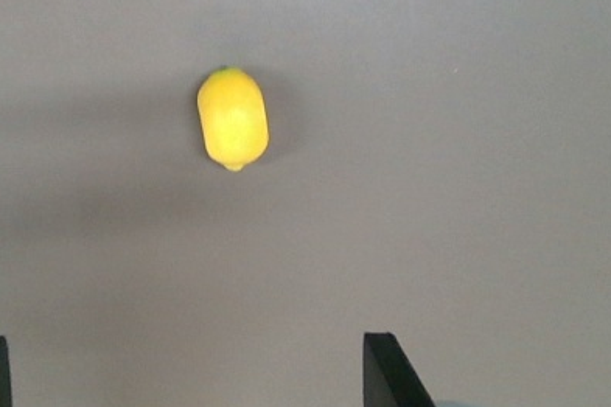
Need to know how long the lemon is before moving on.
(A) 0.9 inches (B) 0.4 inches (C) 3.3 inches (D) 1.7 inches
-> (C)
Confirm or deny: the lemon is wider than 3 inches.
(A) No (B) Yes
-> (A)
Find the distance between the lemon and the camera.
(A) 8.6 inches (B) 12.9 inches (C) 19.3 inches
-> (C)
